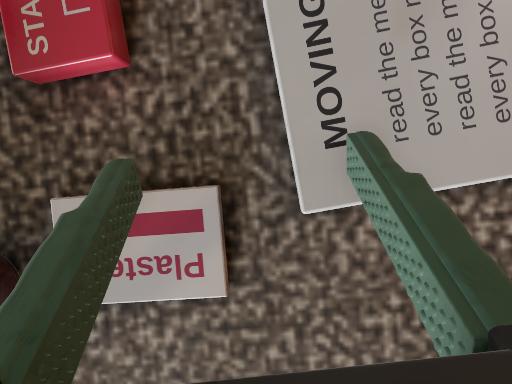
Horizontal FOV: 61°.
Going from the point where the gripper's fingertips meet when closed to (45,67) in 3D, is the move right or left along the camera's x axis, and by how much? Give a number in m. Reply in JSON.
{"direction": "left", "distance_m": 0.091}

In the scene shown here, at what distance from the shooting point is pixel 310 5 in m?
0.197

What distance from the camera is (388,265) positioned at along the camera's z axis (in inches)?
8.36

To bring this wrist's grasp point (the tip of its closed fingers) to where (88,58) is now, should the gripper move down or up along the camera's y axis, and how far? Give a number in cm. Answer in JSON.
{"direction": "up", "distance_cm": 5.0}

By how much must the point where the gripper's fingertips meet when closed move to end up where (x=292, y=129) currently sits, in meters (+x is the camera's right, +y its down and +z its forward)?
(0.022, -0.019, 0.033)

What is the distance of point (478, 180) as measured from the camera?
7.73 inches

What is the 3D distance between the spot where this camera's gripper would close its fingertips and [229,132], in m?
0.051

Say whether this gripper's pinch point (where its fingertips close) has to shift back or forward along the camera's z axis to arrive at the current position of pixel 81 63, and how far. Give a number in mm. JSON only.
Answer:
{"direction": "forward", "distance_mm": 30}

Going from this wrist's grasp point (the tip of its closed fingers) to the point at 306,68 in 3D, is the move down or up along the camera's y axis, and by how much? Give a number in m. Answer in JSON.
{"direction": "up", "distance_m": 0.046}

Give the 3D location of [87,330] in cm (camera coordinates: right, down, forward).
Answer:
(-4.2, 3.5, 10.8)

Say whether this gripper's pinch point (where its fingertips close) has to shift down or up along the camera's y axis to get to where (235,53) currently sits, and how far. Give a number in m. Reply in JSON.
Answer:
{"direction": "up", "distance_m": 0.058}

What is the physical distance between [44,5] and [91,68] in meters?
0.032

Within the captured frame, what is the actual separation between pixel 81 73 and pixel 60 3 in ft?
0.106

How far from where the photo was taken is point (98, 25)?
19.4 cm

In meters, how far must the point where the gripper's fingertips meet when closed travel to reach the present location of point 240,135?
0.050

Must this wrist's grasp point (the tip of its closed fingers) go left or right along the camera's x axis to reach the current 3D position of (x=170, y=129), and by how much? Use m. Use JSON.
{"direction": "left", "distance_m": 0.038}

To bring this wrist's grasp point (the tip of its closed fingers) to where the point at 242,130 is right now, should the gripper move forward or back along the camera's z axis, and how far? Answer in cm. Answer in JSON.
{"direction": "forward", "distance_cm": 4.6}

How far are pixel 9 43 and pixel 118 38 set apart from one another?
49 millimetres

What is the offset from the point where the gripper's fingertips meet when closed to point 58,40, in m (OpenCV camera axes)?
(-0.084, -0.058, 0.028)

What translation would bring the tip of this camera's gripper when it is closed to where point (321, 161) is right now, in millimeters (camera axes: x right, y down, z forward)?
(36, -4, 33)
